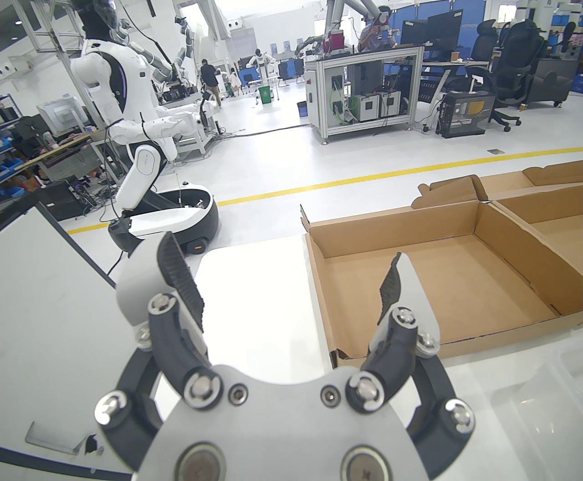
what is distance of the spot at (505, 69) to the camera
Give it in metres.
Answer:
2.29 metres
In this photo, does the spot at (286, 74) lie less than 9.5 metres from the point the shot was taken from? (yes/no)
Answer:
yes
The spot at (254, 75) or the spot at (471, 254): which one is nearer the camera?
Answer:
the spot at (471, 254)
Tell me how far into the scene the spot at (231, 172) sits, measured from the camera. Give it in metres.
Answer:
2.73 metres
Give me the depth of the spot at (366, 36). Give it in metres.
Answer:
2.39 metres
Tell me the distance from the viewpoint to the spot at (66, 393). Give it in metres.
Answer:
0.36 metres
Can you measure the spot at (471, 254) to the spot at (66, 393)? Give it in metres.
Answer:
0.77 metres
